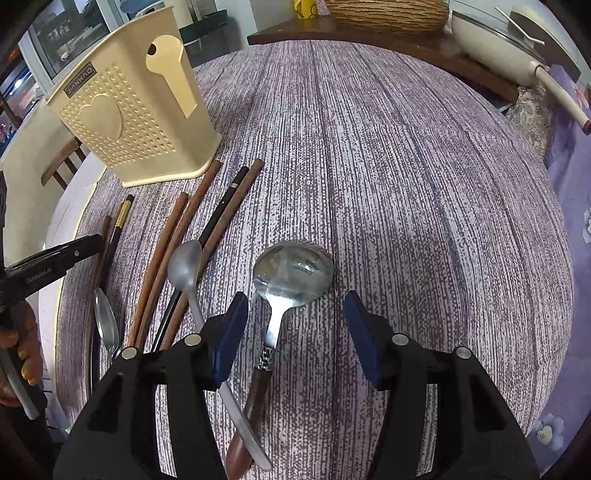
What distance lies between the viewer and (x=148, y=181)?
0.199 meters

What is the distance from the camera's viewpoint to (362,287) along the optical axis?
0.424 ft

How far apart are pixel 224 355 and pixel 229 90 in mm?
323

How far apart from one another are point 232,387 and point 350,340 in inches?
2.98

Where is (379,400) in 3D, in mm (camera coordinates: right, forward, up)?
(46, 98, -90)

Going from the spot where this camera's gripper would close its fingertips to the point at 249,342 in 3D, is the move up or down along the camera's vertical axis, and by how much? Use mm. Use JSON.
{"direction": "down", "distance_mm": 25}

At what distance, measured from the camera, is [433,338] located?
0.108 meters

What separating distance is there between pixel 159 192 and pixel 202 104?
9.5cm

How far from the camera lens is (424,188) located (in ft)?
0.501

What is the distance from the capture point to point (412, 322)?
11.5cm

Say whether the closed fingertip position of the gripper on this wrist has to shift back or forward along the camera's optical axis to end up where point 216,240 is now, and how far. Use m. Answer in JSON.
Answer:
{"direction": "forward", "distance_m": 0.024}

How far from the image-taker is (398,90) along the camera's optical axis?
0.220 metres

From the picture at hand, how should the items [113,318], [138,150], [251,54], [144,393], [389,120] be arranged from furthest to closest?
[251,54] > [389,120] > [138,150] > [113,318] > [144,393]

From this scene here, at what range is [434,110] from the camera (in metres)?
0.198

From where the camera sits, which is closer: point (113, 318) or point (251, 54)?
point (113, 318)

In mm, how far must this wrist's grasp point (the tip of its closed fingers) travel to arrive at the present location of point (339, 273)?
30

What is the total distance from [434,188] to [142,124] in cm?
23.6

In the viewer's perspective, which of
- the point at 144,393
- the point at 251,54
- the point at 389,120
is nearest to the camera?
the point at 144,393

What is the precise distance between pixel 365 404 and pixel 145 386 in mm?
109

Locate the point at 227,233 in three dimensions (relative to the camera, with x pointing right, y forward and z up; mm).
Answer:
(-50, 159, 4)

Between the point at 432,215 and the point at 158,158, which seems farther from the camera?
the point at 158,158

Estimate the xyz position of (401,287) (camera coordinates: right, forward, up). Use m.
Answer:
(0.063, 0.125, -0.029)

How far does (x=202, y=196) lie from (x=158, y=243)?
0.178 ft

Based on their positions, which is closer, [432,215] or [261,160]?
[432,215]

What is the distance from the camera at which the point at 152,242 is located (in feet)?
0.548

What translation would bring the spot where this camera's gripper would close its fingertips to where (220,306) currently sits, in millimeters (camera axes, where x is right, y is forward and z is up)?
(-50, 7, -7)

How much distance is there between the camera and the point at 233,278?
0.143 meters
